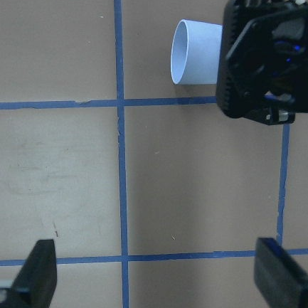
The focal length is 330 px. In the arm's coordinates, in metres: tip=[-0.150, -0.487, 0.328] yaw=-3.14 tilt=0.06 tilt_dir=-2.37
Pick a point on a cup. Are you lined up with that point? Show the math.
Cup: at (197, 60)
Going straight down, the gripper lands at: (134, 154)
Gap right in the image: about 0.070 m
Gap up in the image: about 0.117 m
Image right, in the arm's axes = (cos(yaw), sin(yaw)) = (cos(-3.14), sin(-3.14)) = (-1.000, -0.002)
Image up, in the arm's axes = (-sin(yaw), cos(yaw)) = (0.002, -1.000)
Move = gap right * image right + gap up * image up = 0.070 * (-1.000, -0.002) + 0.117 * (0.002, -1.000) = (-0.070, -0.117) m
Target = tip + move = (-0.150, -0.487) + (-0.070, -0.117) = (-0.220, -0.604) m
Length of the move = sqrt((-0.070)^2 + (-0.117)^2) = 0.136 m
Lined up (within 0.02 m)? 0.136 >= 0.02, so no
